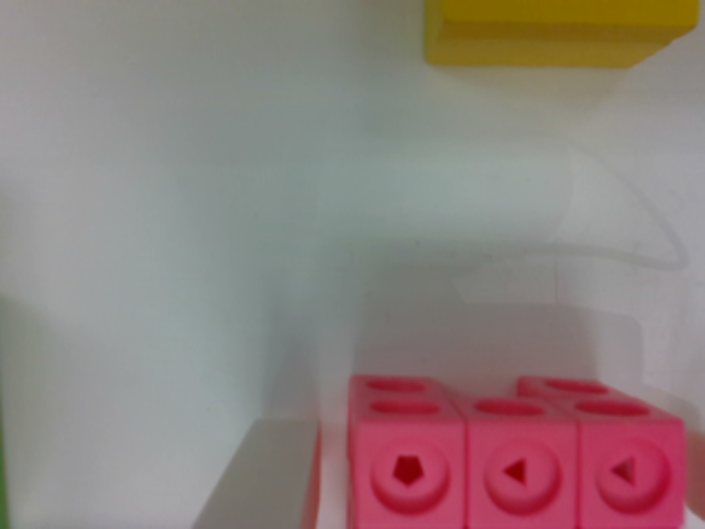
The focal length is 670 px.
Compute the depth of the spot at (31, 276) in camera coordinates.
15.2cm
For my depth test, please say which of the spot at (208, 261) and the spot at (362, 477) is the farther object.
The spot at (208, 261)
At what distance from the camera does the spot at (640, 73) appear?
15.7cm
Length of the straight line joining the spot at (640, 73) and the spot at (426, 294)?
7.1cm
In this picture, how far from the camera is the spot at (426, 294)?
15.6cm
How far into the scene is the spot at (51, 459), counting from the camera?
15.3cm
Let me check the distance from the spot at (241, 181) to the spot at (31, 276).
5.1cm
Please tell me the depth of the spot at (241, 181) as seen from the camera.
15.4cm
